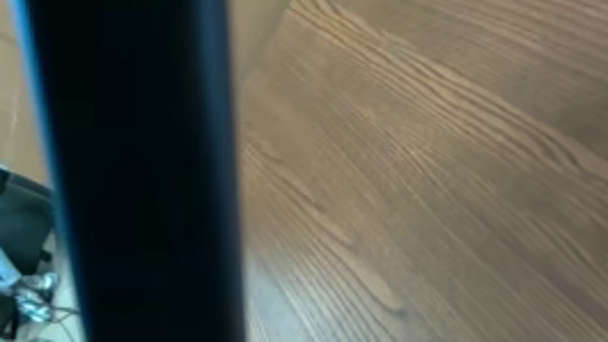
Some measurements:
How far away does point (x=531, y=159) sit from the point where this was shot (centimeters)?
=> Approximately 53.5 centimeters.
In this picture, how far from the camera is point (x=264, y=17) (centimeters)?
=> 93.9 centimeters from the camera.
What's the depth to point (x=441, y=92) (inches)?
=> 25.0 inches.
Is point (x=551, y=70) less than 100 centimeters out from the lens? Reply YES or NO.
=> YES.
